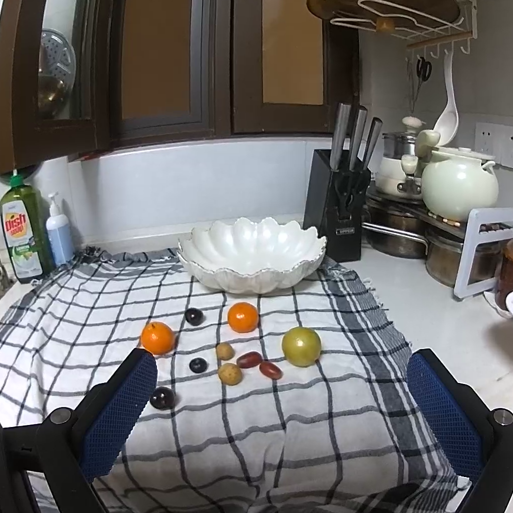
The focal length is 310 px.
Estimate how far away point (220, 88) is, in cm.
67.9
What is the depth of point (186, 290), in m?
0.542
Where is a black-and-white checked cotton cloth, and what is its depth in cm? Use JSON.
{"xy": [323, 464], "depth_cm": 23.6}
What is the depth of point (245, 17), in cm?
61.0
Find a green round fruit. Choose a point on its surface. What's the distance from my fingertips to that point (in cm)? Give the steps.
Where the fingertips would meet: at (284, 343), depth ≈ 12.9 cm
Green round fruit: at (301, 344), depth ≈ 35.2 cm
Ahead = object depth - fingertip depth = 35.2 - 12.9 = 22.3 cm
Right of the fingertips ≈ 2.1 cm
Down from the fingertips ≈ 6.4 cm
Distance = √(ahead² + right² + down²) = √(22.3² + 2.1² + 6.4²) = 23.3 cm
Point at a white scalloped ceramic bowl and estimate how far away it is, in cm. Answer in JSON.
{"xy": [245, 256], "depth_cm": 66.6}
